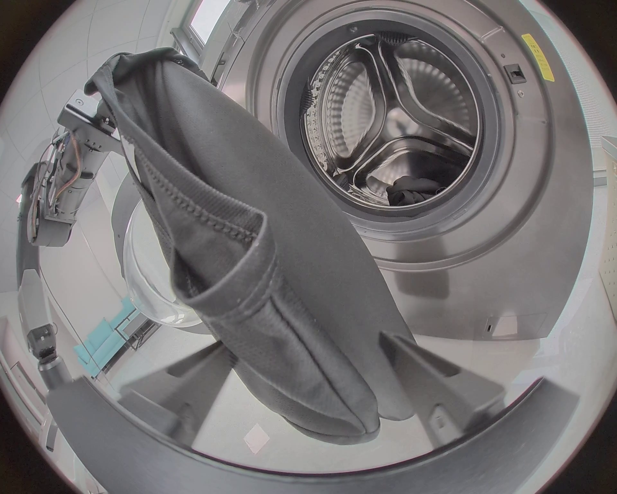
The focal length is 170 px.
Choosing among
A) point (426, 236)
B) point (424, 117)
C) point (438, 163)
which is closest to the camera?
point (426, 236)

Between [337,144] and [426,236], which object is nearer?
[426,236]

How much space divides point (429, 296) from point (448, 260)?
92mm

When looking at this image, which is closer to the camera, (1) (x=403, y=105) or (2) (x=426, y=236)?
(2) (x=426, y=236)

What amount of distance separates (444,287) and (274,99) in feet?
1.43

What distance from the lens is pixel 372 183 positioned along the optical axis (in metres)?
0.51

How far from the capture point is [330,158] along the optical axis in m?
0.53

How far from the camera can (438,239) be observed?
20.9 cm

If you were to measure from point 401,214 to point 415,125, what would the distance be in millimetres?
272

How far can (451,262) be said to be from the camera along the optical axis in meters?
0.21

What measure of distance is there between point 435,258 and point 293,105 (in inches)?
13.57

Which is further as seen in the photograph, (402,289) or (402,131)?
(402,131)

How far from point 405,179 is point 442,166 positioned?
168mm

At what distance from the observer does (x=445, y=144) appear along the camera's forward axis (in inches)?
11.97

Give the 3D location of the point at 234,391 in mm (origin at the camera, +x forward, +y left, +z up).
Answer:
(454, 270, -526)

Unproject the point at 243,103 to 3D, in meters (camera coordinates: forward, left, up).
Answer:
(0.249, 0.126, 0.278)

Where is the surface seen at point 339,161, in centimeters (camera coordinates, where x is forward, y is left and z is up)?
(53.1, -10.6, 28.9)

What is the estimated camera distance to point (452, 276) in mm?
215

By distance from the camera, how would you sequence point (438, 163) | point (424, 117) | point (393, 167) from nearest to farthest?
point (424, 117) → point (438, 163) → point (393, 167)

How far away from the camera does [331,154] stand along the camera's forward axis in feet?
1.73

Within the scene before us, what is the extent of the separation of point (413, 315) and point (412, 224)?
224 millimetres

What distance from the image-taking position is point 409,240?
23.9 cm

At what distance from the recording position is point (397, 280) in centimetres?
29.3
